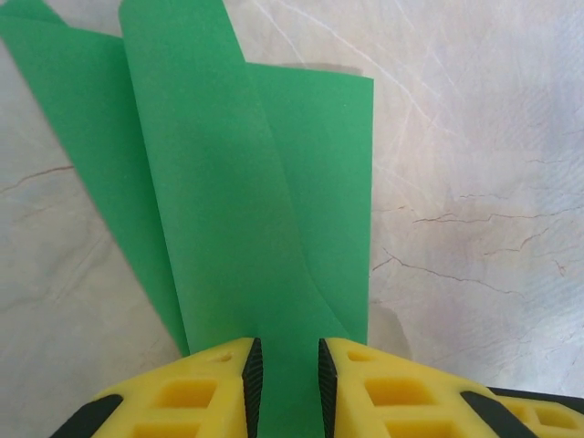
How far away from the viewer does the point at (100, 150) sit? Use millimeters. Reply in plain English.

Maybe 72 millimetres.

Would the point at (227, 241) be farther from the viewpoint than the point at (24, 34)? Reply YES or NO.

YES

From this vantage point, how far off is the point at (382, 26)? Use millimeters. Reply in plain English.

Roughly 107 millimetres.

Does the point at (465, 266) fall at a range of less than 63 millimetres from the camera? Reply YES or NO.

NO

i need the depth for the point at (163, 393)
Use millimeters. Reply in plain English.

Its depth is about 67 millimetres.

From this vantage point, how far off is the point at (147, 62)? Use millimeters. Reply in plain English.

It's 73 millimetres away.

